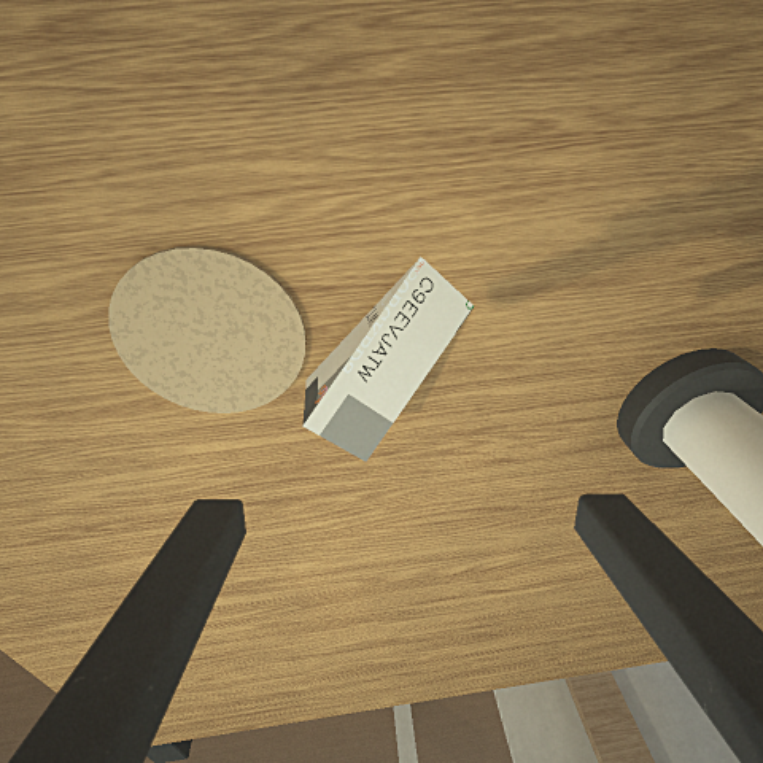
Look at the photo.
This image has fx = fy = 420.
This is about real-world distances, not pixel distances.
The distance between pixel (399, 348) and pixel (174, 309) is 11.5 cm.
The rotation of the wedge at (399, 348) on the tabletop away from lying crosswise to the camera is 48 degrees.
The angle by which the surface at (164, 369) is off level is 0 degrees.
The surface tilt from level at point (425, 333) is 24 degrees.
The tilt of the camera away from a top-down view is 35 degrees.
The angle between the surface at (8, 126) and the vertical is 90 degrees.
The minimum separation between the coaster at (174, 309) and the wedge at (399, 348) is 0.7 cm.
